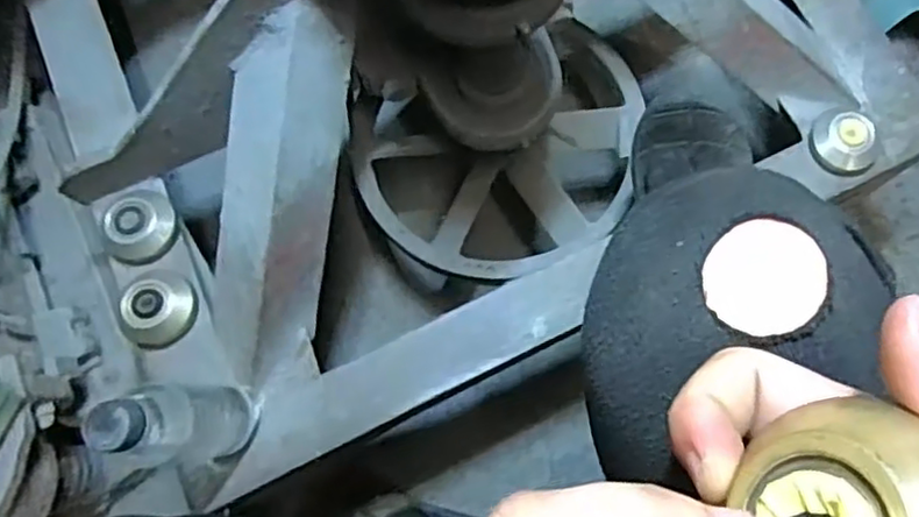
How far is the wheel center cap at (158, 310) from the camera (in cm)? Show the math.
Opposite edges: (118, 309), (198, 309)
True span ≈ 6.6 cm
Span in pixels = 198 - 118 = 80 px
Focal length ≈ 730 px
Distance = focal length * true span / span in pixels = 730 * 6.6 / 80 = 60.2 cm
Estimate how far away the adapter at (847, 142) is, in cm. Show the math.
Opposite edges: (809, 143), (877, 143)
True span ≈ 6.2 cm
Span in pixels = 877 - 809 = 68 px
Distance = focal length * true span / span in pixels = 730 * 6.2 / 68 = 66.6 cm
